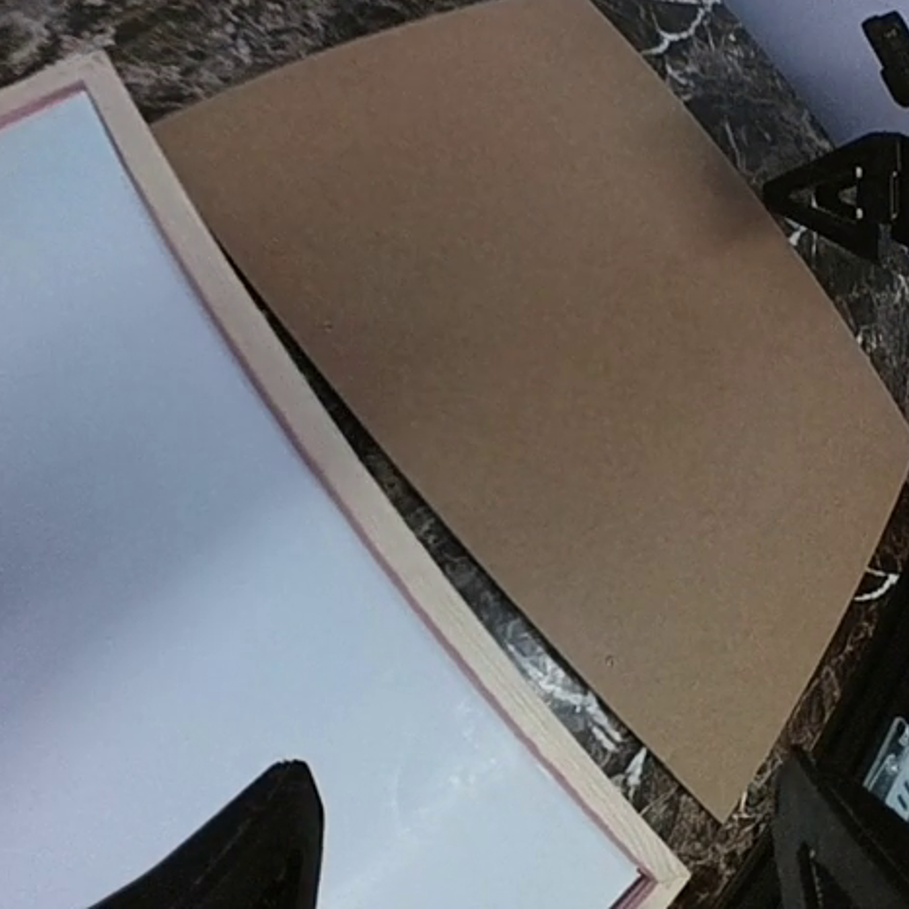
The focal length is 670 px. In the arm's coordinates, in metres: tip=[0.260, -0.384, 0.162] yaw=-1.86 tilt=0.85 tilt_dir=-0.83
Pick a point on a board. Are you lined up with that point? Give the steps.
Board: at (181, 596)
Where the gripper would land if it went straight down: (335, 702)
Error right in the image ≈ -0.055 m
Error up in the image ≈ 0.034 m
Image right, in the arm's axes = (cos(yaw), sin(yaw)) = (cos(-1.86), sin(-1.86)) = (-0.285, -0.958)
Image up, in the arm's axes = (-sin(yaw), cos(yaw)) = (0.958, -0.285)
Move = error right × image right + error up × image up = -0.055 × (-0.285, -0.958) + 0.034 × (0.958, -0.285) = (0.048, 0.043) m
Goal = tip + move = (0.260, -0.384) + (0.048, 0.043) = (0.308, -0.341) m
Distance to move = √(0.048² + 0.043²) = 0.064 m
Lined up (within 0.02 m)? 0.064 ≥ 0.02, so no
